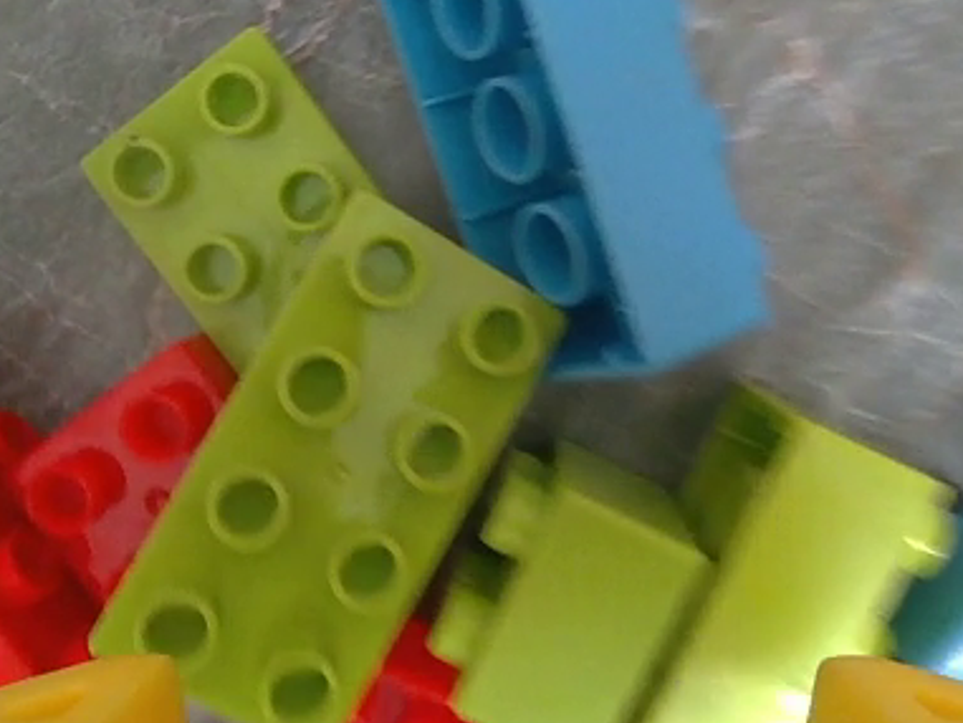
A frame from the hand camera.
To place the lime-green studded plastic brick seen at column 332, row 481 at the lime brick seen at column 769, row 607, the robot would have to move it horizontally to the right in the image.
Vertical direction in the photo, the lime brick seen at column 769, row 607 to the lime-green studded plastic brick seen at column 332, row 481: up.
